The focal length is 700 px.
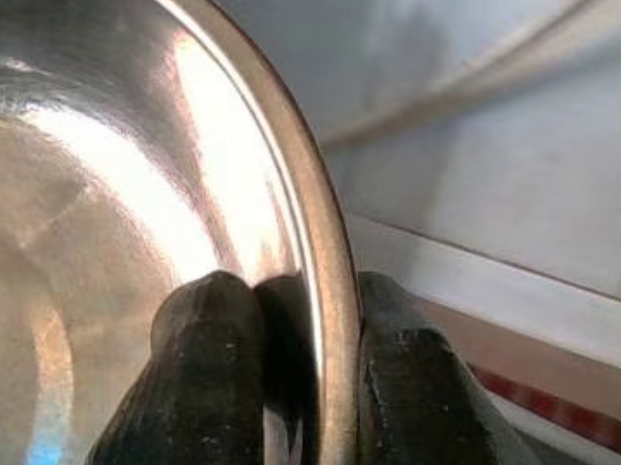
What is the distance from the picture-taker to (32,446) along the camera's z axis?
0.11 metres

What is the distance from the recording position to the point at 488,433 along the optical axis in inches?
2.54

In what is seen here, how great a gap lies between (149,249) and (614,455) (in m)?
0.28

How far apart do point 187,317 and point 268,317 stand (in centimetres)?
1.8

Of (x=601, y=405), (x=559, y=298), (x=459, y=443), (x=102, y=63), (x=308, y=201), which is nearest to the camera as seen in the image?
(x=459, y=443)

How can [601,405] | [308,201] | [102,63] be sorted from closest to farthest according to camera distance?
[308,201] < [102,63] < [601,405]

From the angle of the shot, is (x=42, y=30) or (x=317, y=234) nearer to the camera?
(x=317, y=234)

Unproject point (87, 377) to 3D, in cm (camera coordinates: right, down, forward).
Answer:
(-3.8, 2.5, 11.5)

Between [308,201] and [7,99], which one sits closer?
[308,201]

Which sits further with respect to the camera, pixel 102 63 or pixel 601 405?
pixel 601 405

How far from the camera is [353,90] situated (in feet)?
1.36

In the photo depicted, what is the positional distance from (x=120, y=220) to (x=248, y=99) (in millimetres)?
43

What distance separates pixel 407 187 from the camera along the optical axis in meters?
0.42

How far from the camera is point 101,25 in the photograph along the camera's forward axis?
113 mm

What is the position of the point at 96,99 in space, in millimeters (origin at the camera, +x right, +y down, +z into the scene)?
(-39, -24, 124)

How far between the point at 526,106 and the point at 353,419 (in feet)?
1.12

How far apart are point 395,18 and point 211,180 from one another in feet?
1.03

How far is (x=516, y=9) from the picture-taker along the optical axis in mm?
375

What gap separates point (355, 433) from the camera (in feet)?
0.23

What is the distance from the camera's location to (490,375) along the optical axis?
356 millimetres

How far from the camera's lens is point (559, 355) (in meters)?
0.40

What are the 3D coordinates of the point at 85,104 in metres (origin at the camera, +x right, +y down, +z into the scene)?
(-0.042, -0.024, 0.126)
